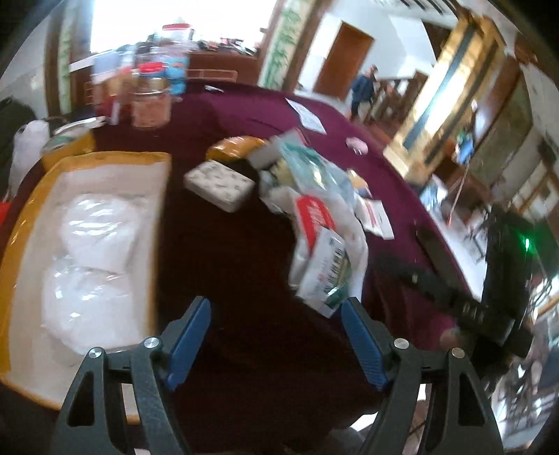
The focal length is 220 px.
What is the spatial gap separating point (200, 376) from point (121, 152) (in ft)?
0.925

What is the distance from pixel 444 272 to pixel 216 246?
393 millimetres

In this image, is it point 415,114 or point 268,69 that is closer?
point 268,69

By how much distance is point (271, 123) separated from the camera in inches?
18.14

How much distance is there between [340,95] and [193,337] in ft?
17.321

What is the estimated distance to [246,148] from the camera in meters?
0.286

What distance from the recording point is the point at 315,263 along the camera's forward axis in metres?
0.190

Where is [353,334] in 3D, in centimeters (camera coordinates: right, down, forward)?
(3.7, 4.5, 9.1)

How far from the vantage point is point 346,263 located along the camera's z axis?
0.203 meters

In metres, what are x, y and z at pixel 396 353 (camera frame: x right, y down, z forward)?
(0.045, 0.042, 0.063)

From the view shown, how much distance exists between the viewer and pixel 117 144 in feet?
0.908

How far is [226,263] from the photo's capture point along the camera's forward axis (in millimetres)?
214

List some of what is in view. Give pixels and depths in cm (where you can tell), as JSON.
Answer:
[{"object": "person", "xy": [363, 91], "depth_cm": 233.4}, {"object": "speckled white sponge block", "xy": [218, 184], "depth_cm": 25.0}, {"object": "maroon tablecloth", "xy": [227, 263], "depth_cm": 21.4}, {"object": "yellow-rimmed tray", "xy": [21, 224]}]

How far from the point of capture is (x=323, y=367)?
0.571ft

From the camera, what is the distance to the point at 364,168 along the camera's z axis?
0.452 meters

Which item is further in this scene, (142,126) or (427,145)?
(427,145)

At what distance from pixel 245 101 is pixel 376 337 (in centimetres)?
64.0

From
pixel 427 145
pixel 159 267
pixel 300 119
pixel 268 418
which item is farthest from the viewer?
pixel 427 145
